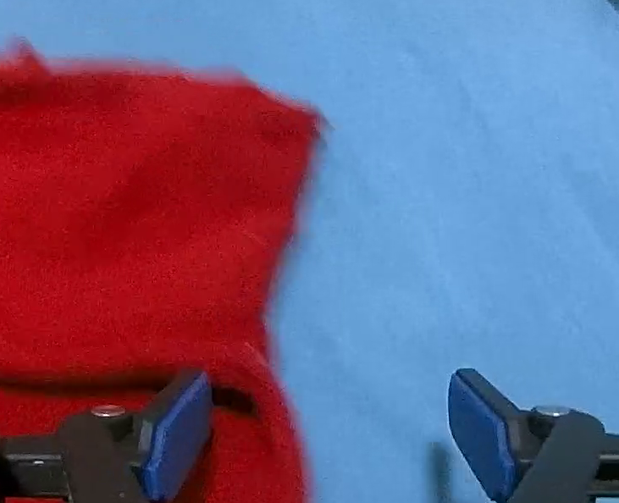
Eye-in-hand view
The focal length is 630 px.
Prompt: is the surface at (26,26) more distant from the lens than the surface at (203,224)
Response: yep

Prompt: Please report the distance between the lens and the surface at (151,190). Measure in mm.
Response: ~201 mm

Prompt: Kindly provide the distance between the surface at (503,351) and the surface at (472,395). Measure in mm.
Response: ~87 mm

Prompt: Check whether the distance from the camera to the surface at (503,351) exceeds 300 mm.
Response: nope

Prompt: Estimate the distance between the camera and the surface at (472,395). Measure in mm.
Response: ~121 mm

Prompt: what is distance of the surface at (527,67) to the camera
Measure in mm.
Response: ~386 mm

Prompt: Find the distance between the surface at (478,409) and the camera. Measure in mm.
Response: ~118 mm

